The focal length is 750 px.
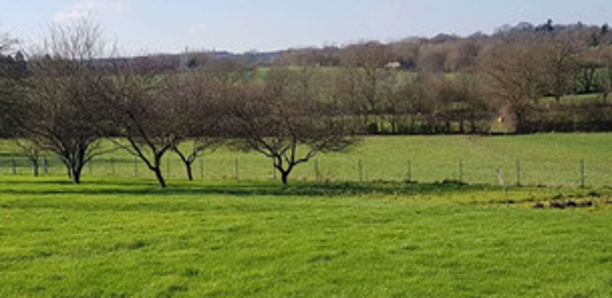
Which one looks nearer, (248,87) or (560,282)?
(560,282)

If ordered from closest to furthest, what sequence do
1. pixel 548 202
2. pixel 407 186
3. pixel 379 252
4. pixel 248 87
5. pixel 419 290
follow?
1. pixel 419 290
2. pixel 379 252
3. pixel 548 202
4. pixel 407 186
5. pixel 248 87

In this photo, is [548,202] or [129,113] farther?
[129,113]

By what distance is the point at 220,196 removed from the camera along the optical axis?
2824cm

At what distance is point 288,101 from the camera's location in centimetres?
4070

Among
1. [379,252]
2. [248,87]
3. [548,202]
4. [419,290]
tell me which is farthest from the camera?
[248,87]

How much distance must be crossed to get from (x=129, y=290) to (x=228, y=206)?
1352 centimetres

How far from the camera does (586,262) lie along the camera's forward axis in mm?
12460

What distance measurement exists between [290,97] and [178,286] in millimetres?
32804

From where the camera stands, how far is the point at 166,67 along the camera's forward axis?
49447 mm

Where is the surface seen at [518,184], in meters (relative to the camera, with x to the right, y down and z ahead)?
(9.65, 1.63, 35.01)

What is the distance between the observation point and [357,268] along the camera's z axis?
1165cm

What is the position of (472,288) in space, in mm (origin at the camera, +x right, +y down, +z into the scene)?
(2231, 1894, 10259)

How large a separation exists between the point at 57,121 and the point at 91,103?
7.57ft

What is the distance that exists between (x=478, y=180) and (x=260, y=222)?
83.1 ft

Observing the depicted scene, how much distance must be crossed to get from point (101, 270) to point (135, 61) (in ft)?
117

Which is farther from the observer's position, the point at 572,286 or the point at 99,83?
the point at 99,83

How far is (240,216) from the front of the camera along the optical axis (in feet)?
64.4

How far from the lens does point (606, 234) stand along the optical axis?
15996mm

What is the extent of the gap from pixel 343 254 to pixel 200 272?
2.85 metres

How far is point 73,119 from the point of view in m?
38.5

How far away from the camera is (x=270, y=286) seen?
1019 cm

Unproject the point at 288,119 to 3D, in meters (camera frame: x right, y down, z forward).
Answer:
(-0.91, -1.48, 38.56)
